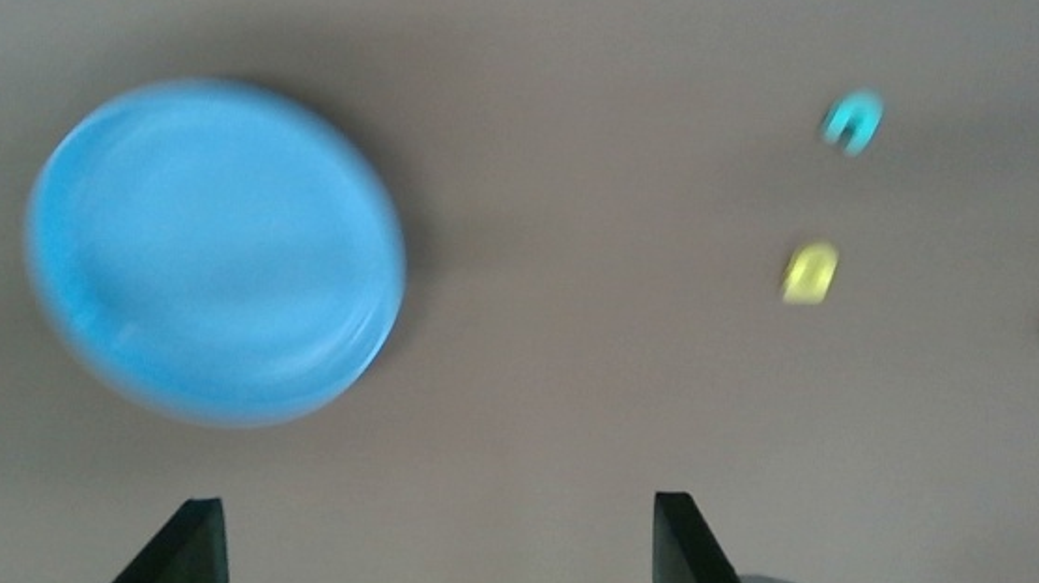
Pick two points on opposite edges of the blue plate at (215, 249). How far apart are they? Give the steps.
True size ~ 20.0 cm
Opposite edges: (85, 120), (349, 384)
Size in pixels = sqrt((349 - 85)**2 + (384 - 120)**2) = 373 px
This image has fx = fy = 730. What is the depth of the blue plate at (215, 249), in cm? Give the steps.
Depth = focal length * true size / size in pixels = 730 * 20.0 / 373 = 39.1 cm
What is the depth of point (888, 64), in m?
0.371
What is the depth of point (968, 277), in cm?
42.1
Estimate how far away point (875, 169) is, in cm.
39.4
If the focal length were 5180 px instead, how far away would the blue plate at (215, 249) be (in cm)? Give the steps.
Depth = focal length * true size / size in pixels = 5180 * 20.0 / 373 = 277.7 cm
